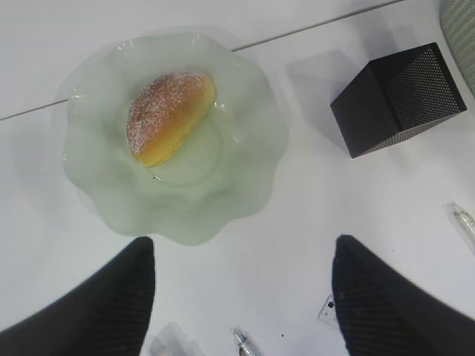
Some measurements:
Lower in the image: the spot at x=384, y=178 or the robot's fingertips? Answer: In the image, the robot's fingertips appear lower than the spot at x=384, y=178.
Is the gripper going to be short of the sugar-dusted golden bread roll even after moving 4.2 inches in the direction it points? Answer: yes
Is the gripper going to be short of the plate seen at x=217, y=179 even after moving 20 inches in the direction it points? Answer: no
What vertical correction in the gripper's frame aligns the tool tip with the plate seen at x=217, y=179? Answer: The up/down move of the end effector in its own frame that lines it up with the plate seen at x=217, y=179 is 3.5 inches down.
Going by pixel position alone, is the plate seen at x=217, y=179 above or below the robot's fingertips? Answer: In the image, the plate seen at x=217, y=179 is above the robot's fingertips.
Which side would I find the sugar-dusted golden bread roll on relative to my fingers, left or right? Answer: Measured against the claw, the sugar-dusted golden bread roll lies left.
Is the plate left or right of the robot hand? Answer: The plate lies to the gripper's left.
